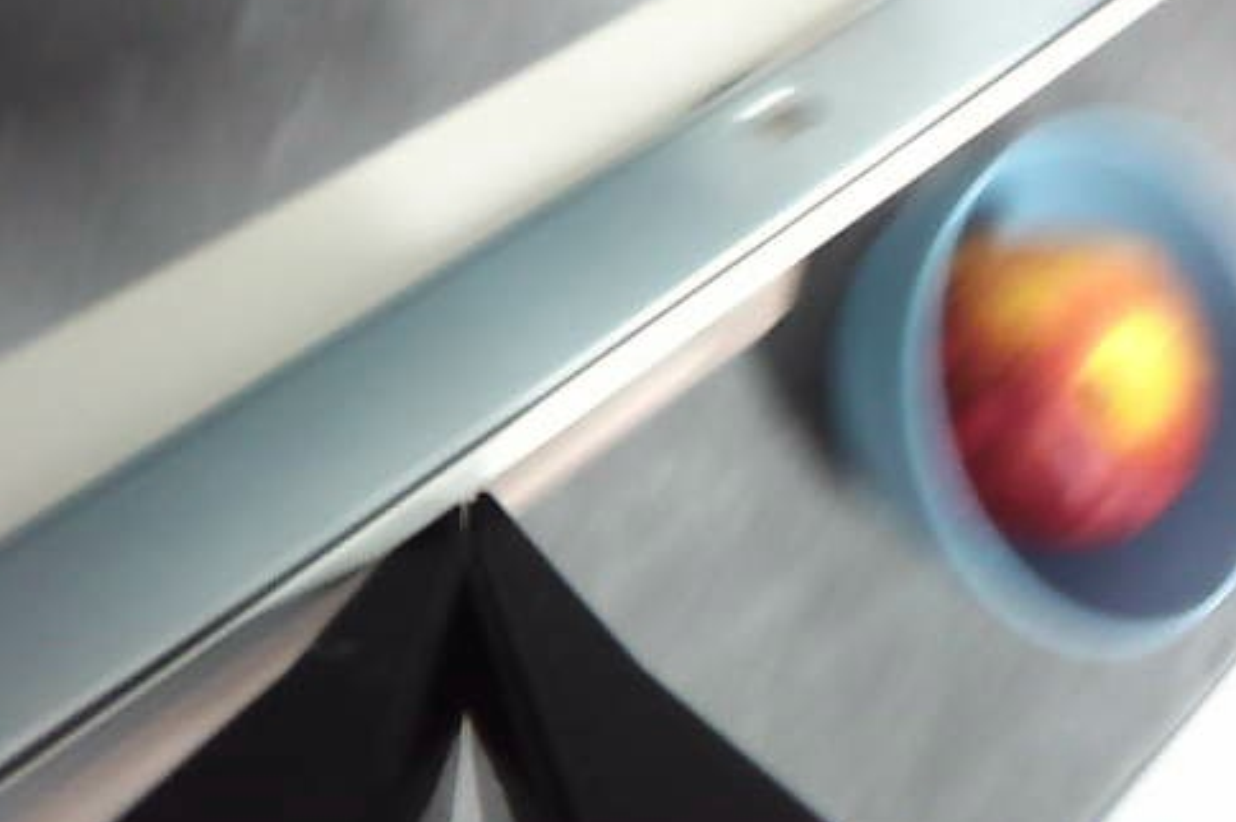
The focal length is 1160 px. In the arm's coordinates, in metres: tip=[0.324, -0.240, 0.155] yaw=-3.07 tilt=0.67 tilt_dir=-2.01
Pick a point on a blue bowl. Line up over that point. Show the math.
Blue bowl: pixel (1091, 169)
Going straight down, the gripper lands at: (243, 512)
Offset right in the image ≈ 0.202 m
Offset up in the image ≈ 0.082 m
Image right, in the arm's axes = (cos(yaw), sin(yaw)) = (cos(-3.07), sin(-3.07)) = (-0.997, -0.072)
Image up, in the arm's axes = (-sin(yaw), cos(yaw)) = (0.072, -0.997)
Move = offset right * image right + offset up * image up = 0.202 * (-0.997, -0.072) + 0.082 * (0.072, -0.997) = (-0.195, -0.096) m
Target = tip + move = (0.324, -0.240) + (-0.195, -0.096) = (0.129, -0.336) m
Distance to move = sqrt((-0.195)^2 + (-0.096)^2) = 0.217 m
Lined up to begin with (within 0.02 m)? 0.217 >= 0.02, so no
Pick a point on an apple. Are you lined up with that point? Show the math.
Apple: pixel (1078, 371)
Going straight down, the gripper lands at: (243, 512)
Offset right in the image ≈ 0.170 m
Offset up in the image ≈ 0.028 m
Image right, in the arm's axes = (cos(yaw), sin(yaw)) = (cos(-3.07), sin(-3.07)) = (-0.997, -0.072)
Image up, in the arm's axes = (-sin(yaw), cos(yaw)) = (0.072, -0.997)
Move = offset right * image right + offset up * image up = 0.170 * (-0.997, -0.072) + 0.028 * (0.072, -0.997) = (-0.167, -0.040) m
Target = tip + move = (0.324, -0.240) + (-0.167, -0.040) = (0.157, -0.280) m
Distance to move = sqrt((-0.167)^2 + (-0.040)^2) = 0.172 m
Lined up (within 0.02 m)? 0.172 >= 0.02, so no
